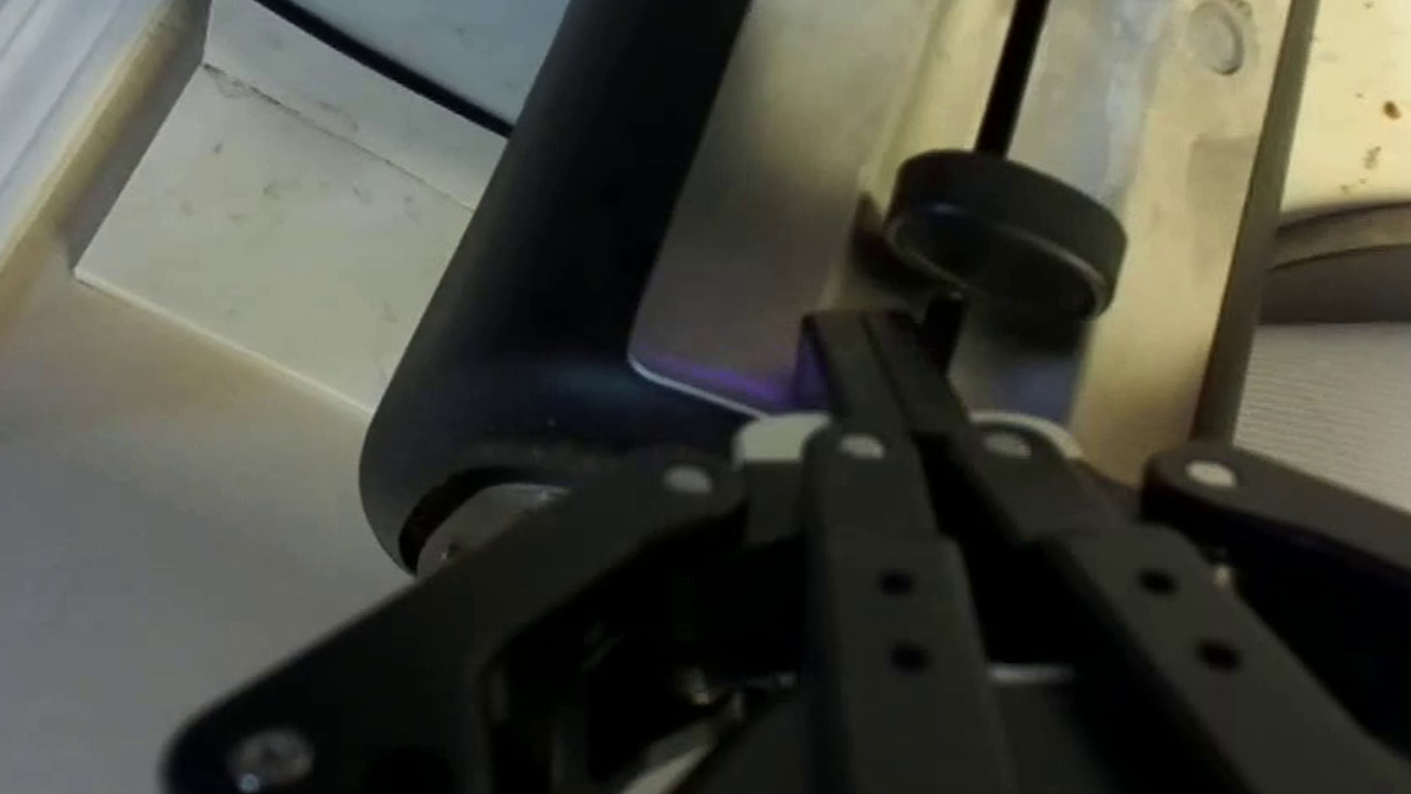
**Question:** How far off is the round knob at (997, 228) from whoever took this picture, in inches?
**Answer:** 6.7 in.

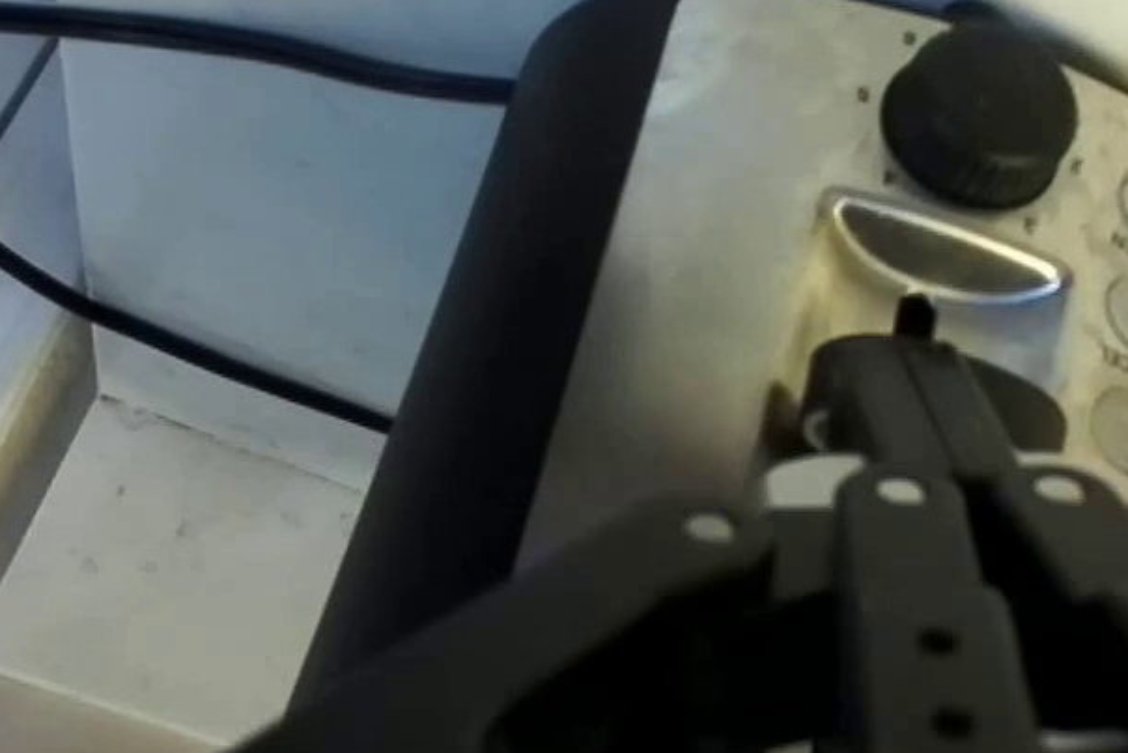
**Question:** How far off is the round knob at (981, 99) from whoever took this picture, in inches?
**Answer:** 7.9 in.

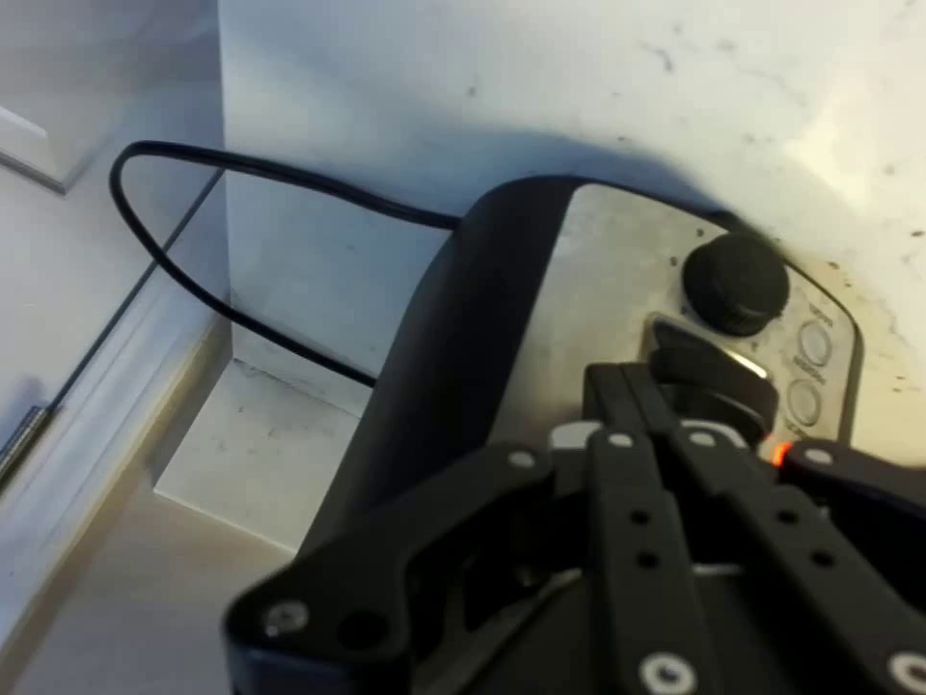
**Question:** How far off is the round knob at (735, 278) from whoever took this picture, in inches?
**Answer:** 7.3 in.

